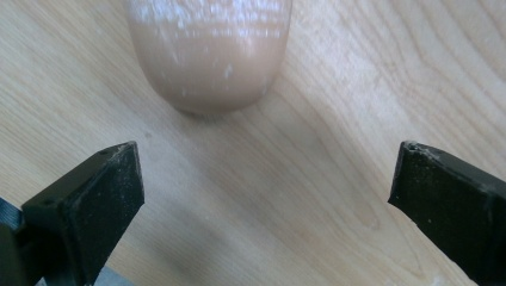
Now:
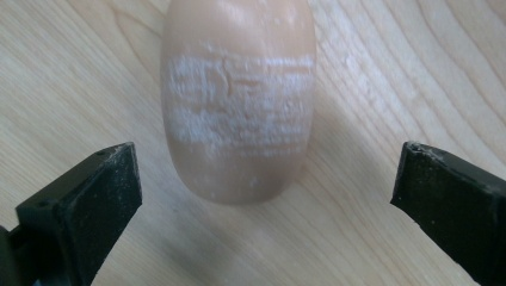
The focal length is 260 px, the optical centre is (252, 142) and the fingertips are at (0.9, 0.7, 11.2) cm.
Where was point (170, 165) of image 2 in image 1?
[137, 71]
